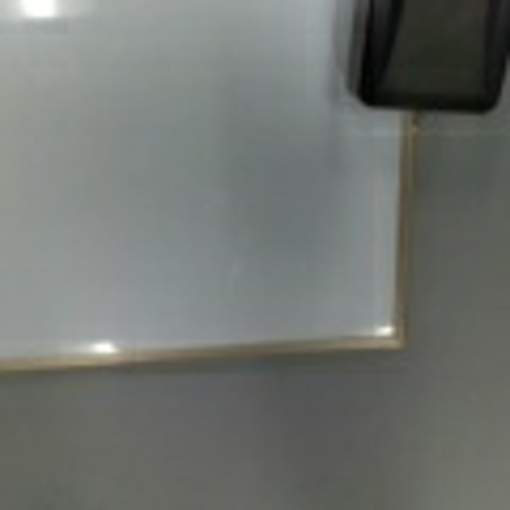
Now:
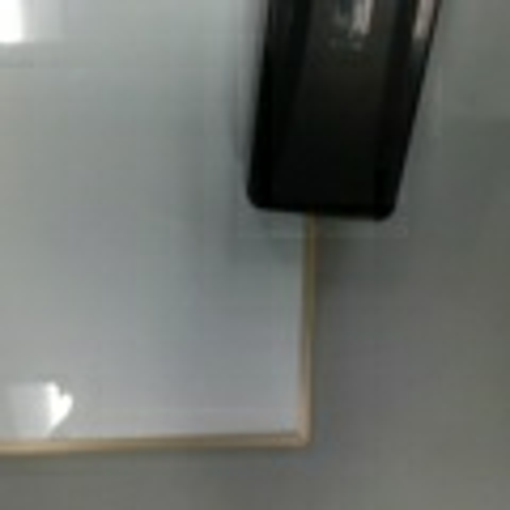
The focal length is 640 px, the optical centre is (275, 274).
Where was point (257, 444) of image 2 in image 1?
[352, 349]
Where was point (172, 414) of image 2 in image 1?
[273, 322]
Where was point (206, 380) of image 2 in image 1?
[304, 289]
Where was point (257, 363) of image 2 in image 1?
[352, 271]
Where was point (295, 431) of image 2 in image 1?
[388, 336]
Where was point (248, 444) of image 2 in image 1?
[344, 349]
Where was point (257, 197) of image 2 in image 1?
[367, 95]
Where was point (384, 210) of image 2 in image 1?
[487, 104]
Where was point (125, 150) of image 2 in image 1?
[231, 67]
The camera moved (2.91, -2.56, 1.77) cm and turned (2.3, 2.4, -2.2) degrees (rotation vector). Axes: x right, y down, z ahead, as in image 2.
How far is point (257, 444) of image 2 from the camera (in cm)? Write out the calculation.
Match in image 1: (352, 349)
Lens distortion: small
Without the rotation = (352, 349) rotated by (-2.3, -2.4, 2.2) degrees = (322, 377)
Shift in y = 377 - 444 = -67 px
Pixels from centre = 377 - 274 = 103 px
Depth = (focal length * move down - pixels from centre * move ahead) / shift = (640 * (-2.56) - 103 * 1.77) / (-67) = (-1638.4 - 182.31) / (-67) = -1820.71 / (-67) = 27.2 cm
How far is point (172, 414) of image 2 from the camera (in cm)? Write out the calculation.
Match in image 1: (273, 322)
Lens distortion: small
Without the rotation = (273, 322) rotated by (-2.3, -2.4, 2.2) degrees = (244, 347)
Shift in x = 244 - 172 = 72 px
Pixels from centre = 244 - 275 = -31 px
Depth = (focal length * move right - pixels from centre * move ahead) / shift = (640 * 2.91 - (-31) * 1.77) / 72 = (1862.4 - (-54.87)) / 72 = 1917.27 / 72 = 26.6 cm
